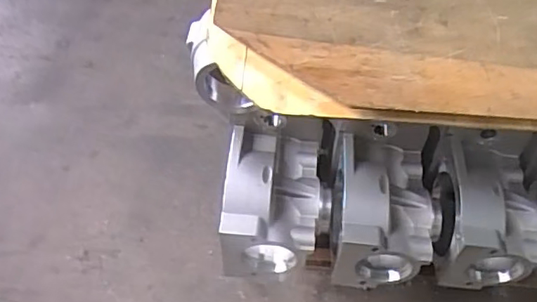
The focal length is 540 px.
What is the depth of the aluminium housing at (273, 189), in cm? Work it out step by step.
Opposite edges: (273, 130), (273, 278)
Actual size ≈ 21.2 cm
Apparent size = 278 - 130 = 148 px
Depth = focal length × actual size / apparent size = 540 × 21.2 / 148 = 77.4 cm
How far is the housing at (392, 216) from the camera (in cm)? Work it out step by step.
Opposite edges: (387, 124), (381, 286)
Actual size ≈ 23.4 cm
Apparent size = √((387 - 381)² + (286 - 124)²) = 162 px
Depth = focal length × actual size / apparent size = 540 × 23.4 / 162 = 78.0 cm
